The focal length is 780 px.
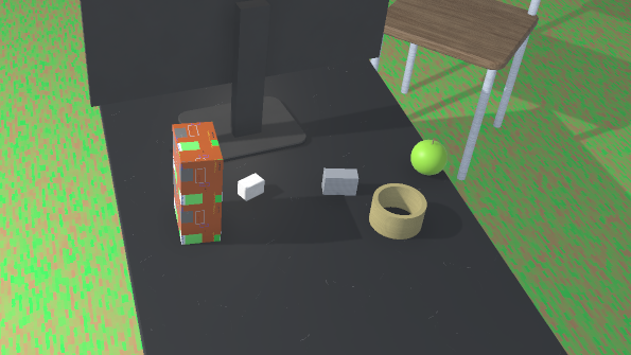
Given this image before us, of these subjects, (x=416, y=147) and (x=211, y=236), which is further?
(x=416, y=147)

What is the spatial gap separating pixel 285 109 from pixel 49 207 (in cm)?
109.8

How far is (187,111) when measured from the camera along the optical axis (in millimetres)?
1551

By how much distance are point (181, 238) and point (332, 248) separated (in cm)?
25.0

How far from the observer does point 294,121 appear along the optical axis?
1.563 meters

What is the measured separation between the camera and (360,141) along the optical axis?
1549 mm

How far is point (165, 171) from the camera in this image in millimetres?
1417

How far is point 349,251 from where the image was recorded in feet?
4.273

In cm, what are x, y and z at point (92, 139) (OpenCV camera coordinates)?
(-75.9, -13.0, 264.1)

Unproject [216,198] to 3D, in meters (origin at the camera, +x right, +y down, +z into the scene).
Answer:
(-0.156, 0.033, 1.229)

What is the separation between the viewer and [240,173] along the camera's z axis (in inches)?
56.45

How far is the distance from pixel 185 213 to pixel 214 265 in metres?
0.097

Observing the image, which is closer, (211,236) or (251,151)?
(211,236)

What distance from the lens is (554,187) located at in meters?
2.696

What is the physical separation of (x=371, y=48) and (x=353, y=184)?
1.021 feet

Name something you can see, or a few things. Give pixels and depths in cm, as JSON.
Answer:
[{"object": "block", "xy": [250, 187], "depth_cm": 136.0}, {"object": "monitor", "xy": [229, 20], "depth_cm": 136.7}, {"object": "box", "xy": [197, 182], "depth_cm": 119.8}]

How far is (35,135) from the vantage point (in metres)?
2.627
